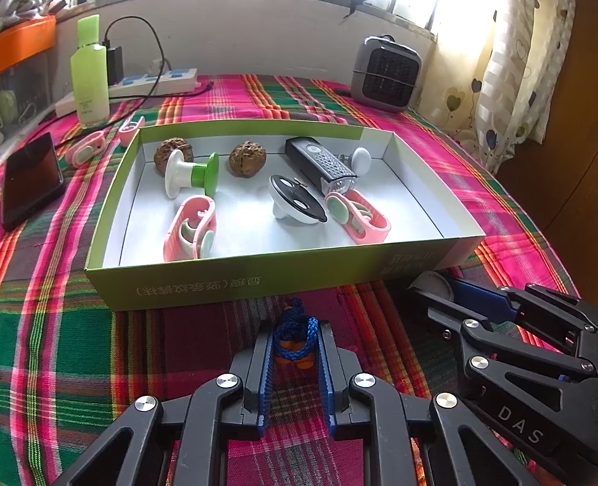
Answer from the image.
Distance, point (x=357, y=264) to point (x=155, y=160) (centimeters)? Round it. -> 16cm
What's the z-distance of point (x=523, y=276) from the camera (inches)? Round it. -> 8in
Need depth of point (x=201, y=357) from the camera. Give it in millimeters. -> 110mm
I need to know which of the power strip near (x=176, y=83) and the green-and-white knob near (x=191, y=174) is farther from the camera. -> The power strip
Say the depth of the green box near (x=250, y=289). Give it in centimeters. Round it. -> 13cm
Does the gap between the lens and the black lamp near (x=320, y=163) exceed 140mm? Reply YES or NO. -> YES
